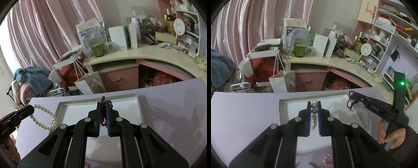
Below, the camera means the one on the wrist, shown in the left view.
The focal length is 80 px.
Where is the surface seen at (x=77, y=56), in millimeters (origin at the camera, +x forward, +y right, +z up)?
(525, -187, 194)

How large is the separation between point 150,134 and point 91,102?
238mm

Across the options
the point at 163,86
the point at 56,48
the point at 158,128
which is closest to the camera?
the point at 158,128

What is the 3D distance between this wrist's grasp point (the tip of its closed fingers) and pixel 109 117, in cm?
5.0

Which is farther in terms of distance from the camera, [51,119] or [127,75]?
[127,75]

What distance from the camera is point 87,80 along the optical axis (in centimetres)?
55.1

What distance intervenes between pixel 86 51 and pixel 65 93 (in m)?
0.498

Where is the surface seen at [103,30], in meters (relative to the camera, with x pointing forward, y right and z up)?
(0.504, -0.002, 0.405)

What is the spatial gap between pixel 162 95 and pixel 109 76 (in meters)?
0.463

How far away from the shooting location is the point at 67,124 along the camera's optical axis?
0.781ft

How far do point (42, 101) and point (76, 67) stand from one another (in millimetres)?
338

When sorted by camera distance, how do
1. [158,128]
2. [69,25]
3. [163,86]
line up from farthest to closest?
[69,25] → [163,86] → [158,128]

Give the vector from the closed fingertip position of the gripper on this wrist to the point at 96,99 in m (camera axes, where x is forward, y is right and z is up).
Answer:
(0.132, -0.024, -0.014)

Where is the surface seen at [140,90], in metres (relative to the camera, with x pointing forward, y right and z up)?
(0.259, 0.131, -0.022)

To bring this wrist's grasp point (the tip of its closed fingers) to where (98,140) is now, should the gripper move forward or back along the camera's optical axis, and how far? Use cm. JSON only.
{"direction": "forward", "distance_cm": 5.1}

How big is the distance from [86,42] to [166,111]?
0.584 m

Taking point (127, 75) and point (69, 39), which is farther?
point (69, 39)

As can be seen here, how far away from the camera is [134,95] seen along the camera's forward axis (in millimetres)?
232

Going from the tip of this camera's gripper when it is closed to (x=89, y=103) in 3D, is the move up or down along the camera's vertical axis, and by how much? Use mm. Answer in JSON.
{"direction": "down", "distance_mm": 30}

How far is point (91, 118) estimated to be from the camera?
0.082 meters

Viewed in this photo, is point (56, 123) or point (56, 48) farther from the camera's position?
point (56, 48)

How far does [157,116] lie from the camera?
17.6 cm

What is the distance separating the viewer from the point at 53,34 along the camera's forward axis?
0.669 meters

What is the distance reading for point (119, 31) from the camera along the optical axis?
460mm

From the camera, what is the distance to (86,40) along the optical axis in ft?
1.614

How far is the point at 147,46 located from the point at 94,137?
2.263 feet

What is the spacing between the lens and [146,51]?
1.561ft
